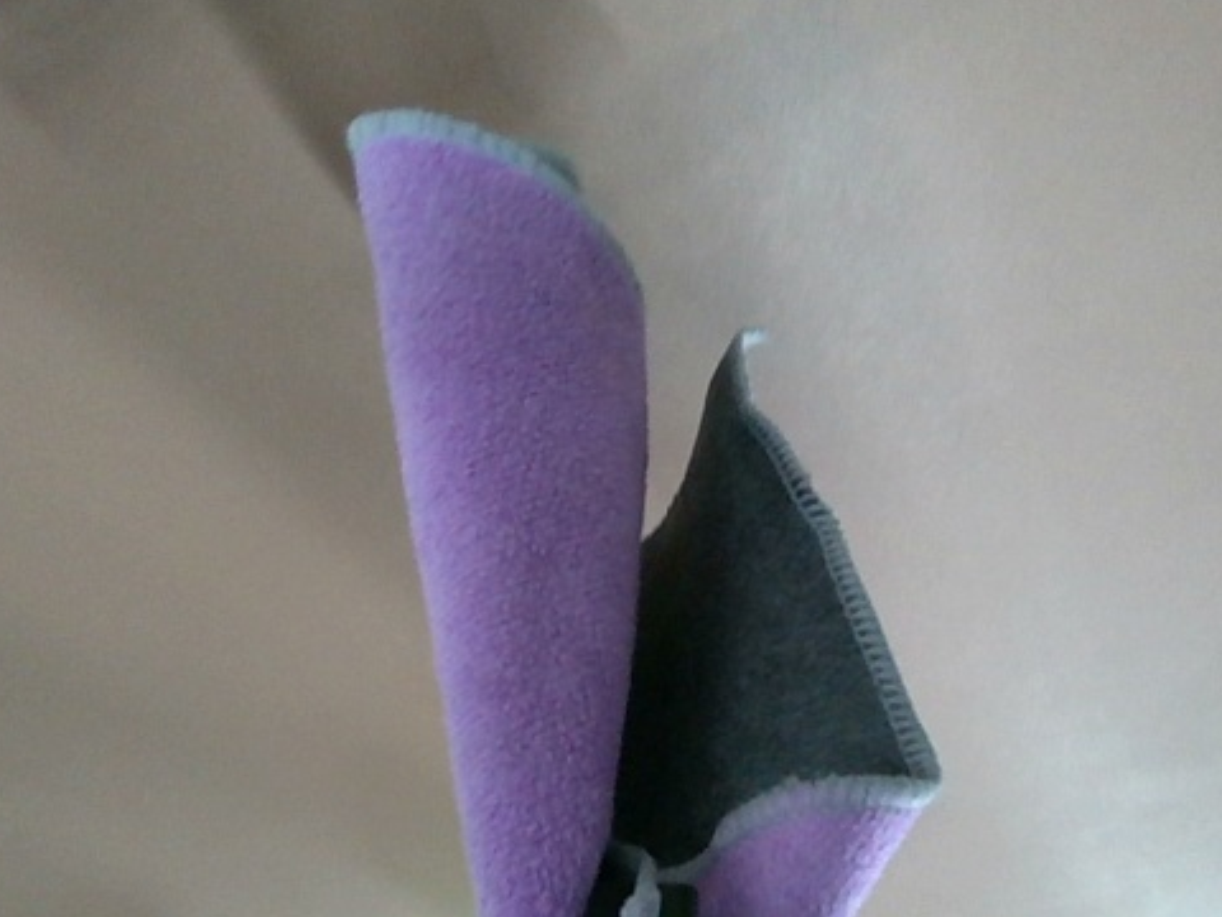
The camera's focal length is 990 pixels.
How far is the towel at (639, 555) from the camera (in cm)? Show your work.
Actual size ≈ 7.5 cm
Opposite edges: (427, 592), (833, 522)
Apparent size = √((833 - 427)² + (592 - 522)²) = 412 px
Depth = focal length · actual size / apparent size = 990 · 7.5 / 412 = 18.0 cm
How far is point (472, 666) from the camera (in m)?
0.17
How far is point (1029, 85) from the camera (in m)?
0.34
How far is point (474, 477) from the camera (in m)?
0.17
